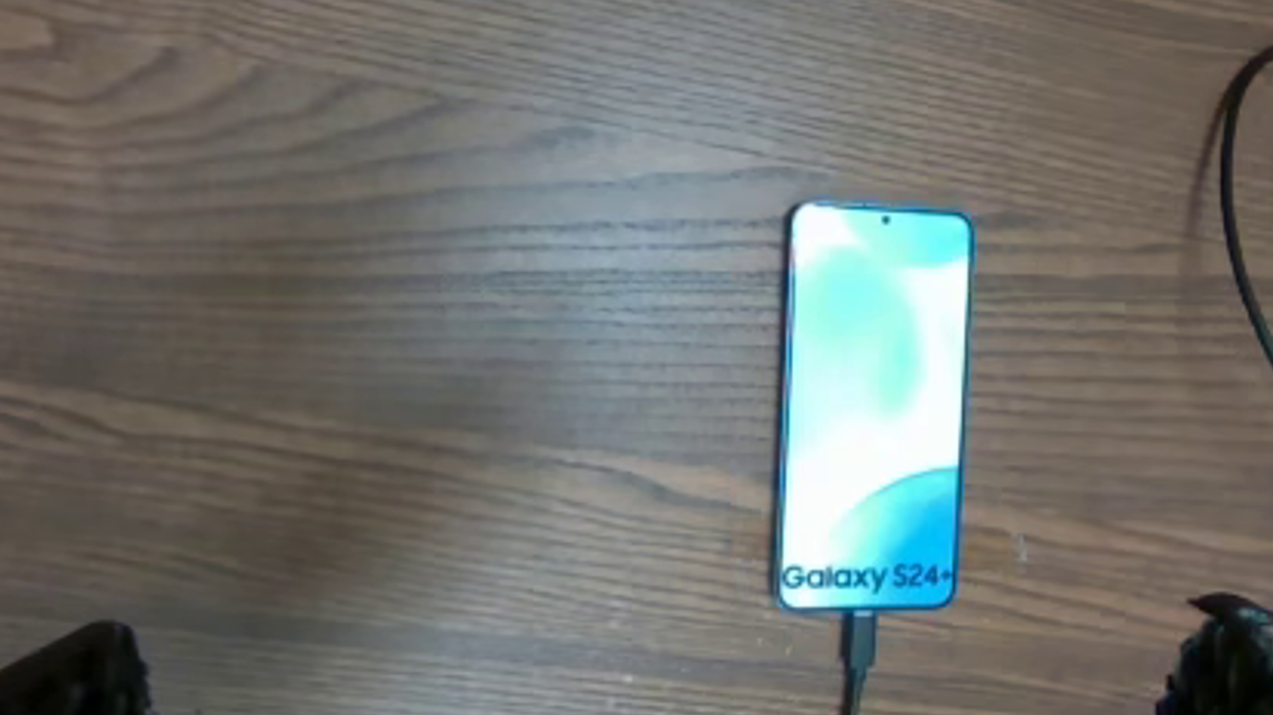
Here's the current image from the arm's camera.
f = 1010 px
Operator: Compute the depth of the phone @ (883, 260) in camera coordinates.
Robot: 38.6 cm
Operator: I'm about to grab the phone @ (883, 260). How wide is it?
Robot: 7.3 cm
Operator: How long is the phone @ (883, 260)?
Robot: 15.5 cm
